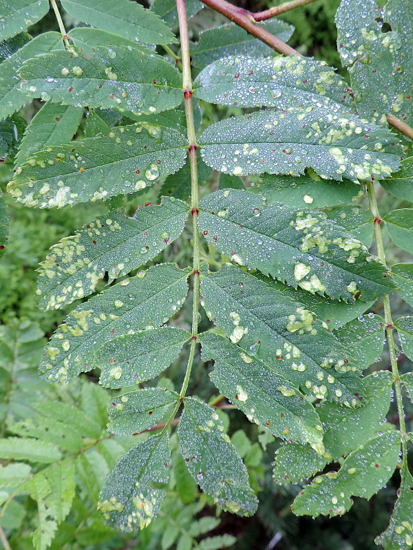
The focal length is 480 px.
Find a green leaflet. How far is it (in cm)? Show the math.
Location: (301, 144)
Endpoints: (199, 140), (400, 148)
Size in the image = sqrt((400 - 199)^2 + (148 - 140)^2) = 201 px
Actual size: about 5.4 cm
Distance = focal length * actual size / size in the image = 480 * 5.4 / 201 = 12.9 cm
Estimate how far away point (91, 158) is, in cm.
12.7
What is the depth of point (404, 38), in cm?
13.9
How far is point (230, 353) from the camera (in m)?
0.123
